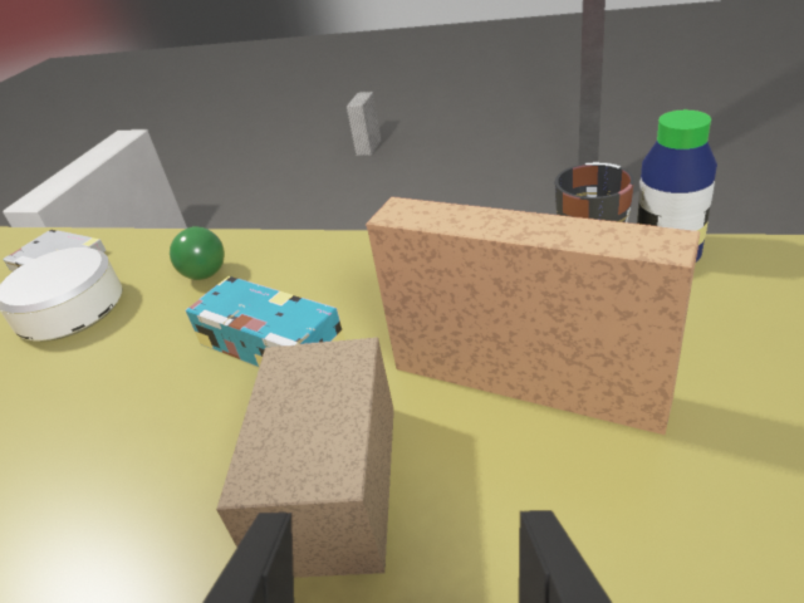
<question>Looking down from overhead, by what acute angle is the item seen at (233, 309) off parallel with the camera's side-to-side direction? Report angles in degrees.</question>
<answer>33</answer>
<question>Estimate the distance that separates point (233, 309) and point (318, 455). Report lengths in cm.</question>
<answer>17</answer>
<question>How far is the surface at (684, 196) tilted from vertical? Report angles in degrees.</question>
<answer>1</answer>
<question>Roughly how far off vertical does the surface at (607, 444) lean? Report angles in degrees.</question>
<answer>90</answer>
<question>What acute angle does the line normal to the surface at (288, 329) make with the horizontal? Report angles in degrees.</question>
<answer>90</answer>
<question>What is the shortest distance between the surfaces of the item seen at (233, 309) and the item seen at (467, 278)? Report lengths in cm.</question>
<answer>4</answer>
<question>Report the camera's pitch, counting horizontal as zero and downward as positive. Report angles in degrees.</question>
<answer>37</answer>
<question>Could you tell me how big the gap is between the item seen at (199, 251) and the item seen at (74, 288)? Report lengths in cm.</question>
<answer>5</answer>
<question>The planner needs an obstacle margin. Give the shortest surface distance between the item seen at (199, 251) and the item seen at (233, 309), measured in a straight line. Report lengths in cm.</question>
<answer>5</answer>
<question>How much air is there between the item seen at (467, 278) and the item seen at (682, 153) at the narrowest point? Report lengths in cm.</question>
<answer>12</answer>
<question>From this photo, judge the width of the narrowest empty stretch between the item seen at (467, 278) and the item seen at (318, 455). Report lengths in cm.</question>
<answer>3</answer>
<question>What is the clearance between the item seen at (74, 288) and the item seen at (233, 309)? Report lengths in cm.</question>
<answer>10</answer>
